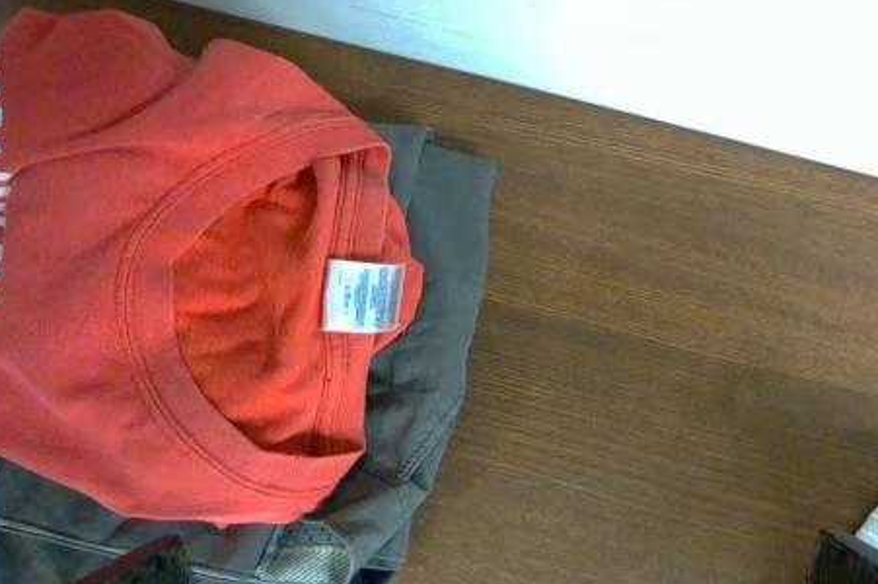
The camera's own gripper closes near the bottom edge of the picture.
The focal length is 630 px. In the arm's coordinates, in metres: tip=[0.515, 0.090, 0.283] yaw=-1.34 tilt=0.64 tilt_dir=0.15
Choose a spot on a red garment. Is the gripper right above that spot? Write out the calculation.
Red garment: pixel (111, 345)
Where the gripper would land: (474, 489)
Error right in the picture ~ -0.163 m
Error up in the picture ~ 0.065 m
Picture right, in the arm's axes = (cos(yaw), sin(yaw)) = (cos(-1.34), sin(-1.34)) = (0.229, -0.973)
Picture up, in the arm's axes = (-sin(yaw), cos(yaw)) = (0.973, 0.229)
Move = error right * picture right + error up * picture up = -0.163 * (0.229, -0.973) + 0.065 * (0.973, 0.229) = (0.026, 0.173) m
Target = tip + move = (0.515, 0.090) + (0.026, 0.173) = (0.541, 0.263) m
Length of the move = sqrt(0.026**2 + 0.173**2) = 0.175 m
Lined up (within 0.02 m)? 0.175 >= 0.02, so no
